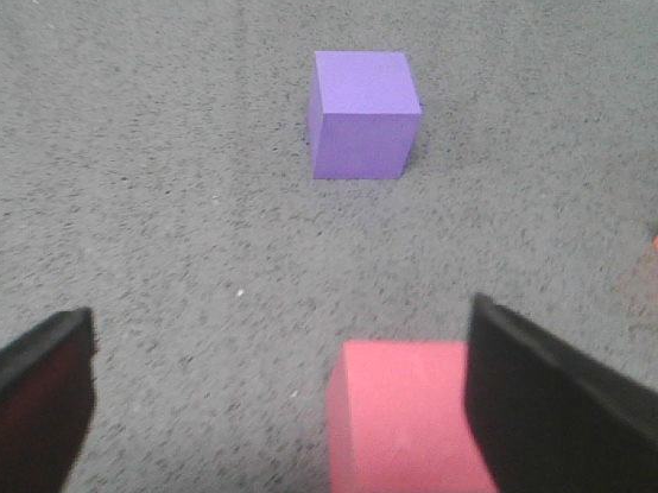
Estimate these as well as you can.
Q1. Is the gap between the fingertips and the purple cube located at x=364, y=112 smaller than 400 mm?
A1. yep

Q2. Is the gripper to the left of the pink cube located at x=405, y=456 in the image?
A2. yep

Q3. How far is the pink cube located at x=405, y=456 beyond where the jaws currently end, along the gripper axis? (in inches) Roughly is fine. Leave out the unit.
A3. 3

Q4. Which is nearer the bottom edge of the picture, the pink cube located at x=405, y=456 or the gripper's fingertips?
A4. the pink cube located at x=405, y=456

